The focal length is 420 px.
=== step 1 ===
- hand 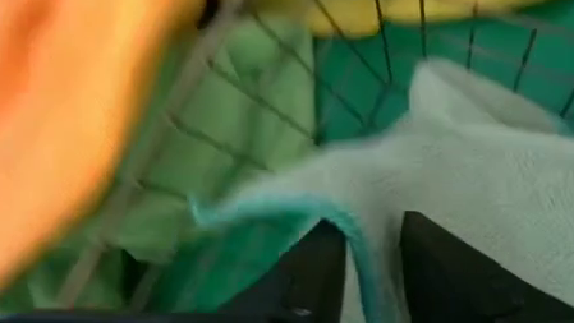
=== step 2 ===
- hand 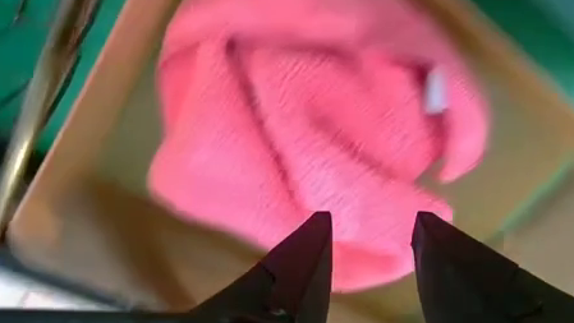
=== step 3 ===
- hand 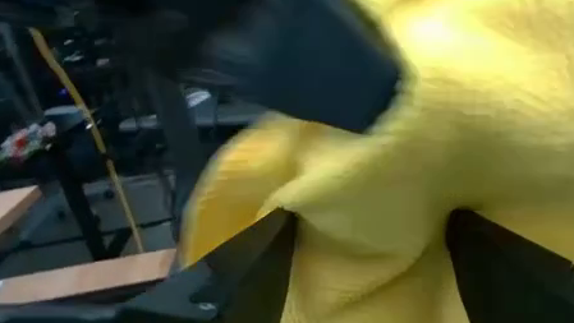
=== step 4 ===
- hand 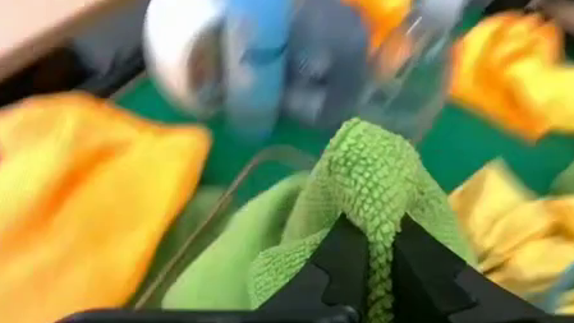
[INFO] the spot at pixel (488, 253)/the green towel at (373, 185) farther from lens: the spot at pixel (488, 253)
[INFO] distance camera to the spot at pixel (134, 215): 29.0 cm
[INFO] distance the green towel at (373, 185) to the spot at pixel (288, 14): 29.9 cm
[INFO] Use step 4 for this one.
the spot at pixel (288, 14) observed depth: 36.0 cm
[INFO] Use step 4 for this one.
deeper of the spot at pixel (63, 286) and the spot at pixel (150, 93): the spot at pixel (150, 93)
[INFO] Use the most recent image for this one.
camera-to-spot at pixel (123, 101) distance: 49.7 cm
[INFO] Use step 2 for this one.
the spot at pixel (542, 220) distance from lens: 25.7 cm
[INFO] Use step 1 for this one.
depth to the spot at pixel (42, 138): 19.5 cm
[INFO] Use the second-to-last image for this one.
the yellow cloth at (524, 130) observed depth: 7.8 cm
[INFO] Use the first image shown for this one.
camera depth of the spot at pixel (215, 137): 25.5 cm
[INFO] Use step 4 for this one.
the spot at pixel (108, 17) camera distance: 57.8 cm
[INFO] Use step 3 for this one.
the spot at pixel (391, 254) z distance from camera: 10.1 cm
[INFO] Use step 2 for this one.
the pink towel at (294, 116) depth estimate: 16.7 cm
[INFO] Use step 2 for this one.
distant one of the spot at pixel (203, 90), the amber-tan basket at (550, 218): the amber-tan basket at (550, 218)
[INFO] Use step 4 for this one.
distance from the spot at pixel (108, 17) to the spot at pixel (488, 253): 55.4 cm
